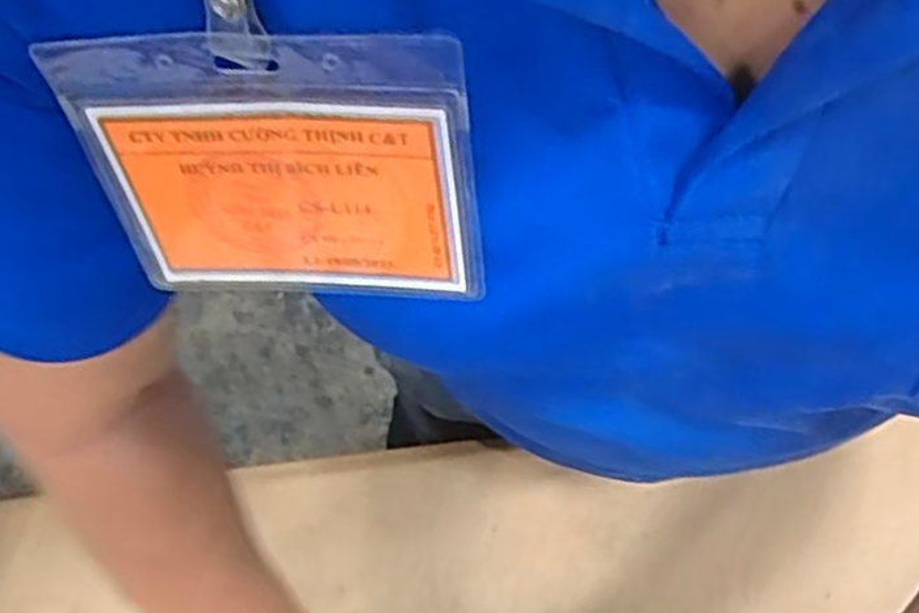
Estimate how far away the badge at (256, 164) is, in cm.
24.0
